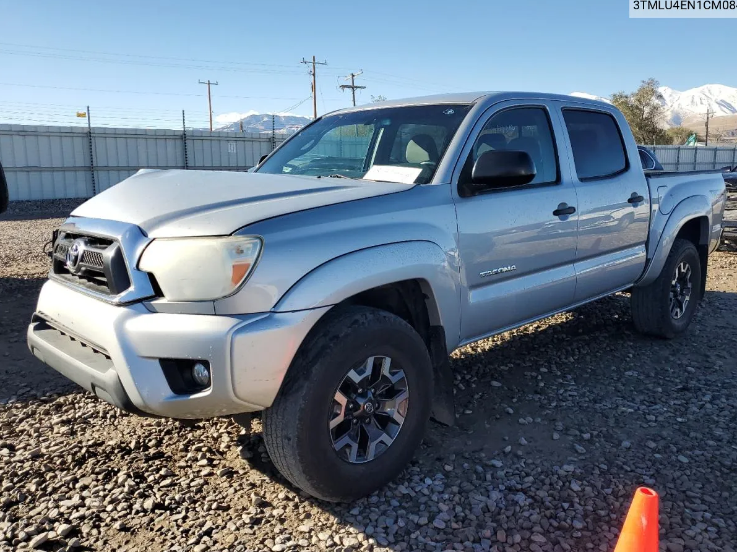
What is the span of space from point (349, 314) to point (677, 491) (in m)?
1.82

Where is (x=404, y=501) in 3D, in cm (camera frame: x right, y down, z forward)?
(17, 107, 295)

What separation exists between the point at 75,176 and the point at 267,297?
20548 millimetres

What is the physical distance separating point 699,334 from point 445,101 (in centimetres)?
352

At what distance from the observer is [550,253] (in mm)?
3870

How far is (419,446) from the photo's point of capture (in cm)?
327

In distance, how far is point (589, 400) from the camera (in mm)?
4137

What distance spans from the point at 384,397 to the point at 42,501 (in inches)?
66.0

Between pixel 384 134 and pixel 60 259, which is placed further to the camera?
pixel 384 134

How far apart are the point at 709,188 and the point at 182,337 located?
16.3 ft

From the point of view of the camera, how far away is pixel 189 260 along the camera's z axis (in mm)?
2520

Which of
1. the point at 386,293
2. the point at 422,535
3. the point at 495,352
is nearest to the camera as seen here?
the point at 422,535

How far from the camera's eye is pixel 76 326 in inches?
111

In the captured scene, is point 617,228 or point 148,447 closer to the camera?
point 148,447

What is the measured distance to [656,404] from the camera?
4060 millimetres

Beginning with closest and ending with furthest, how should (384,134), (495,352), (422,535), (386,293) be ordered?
(422,535) < (386,293) < (384,134) < (495,352)

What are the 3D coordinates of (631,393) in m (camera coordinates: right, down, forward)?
(1.81, 0.81, 4.26)

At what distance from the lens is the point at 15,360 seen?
15.8 feet

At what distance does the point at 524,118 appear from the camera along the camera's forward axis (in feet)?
13.0

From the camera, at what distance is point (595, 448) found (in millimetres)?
3453

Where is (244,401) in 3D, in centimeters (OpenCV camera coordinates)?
(-50, 50, 251)

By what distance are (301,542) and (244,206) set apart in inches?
57.6

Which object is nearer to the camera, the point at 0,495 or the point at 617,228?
the point at 0,495
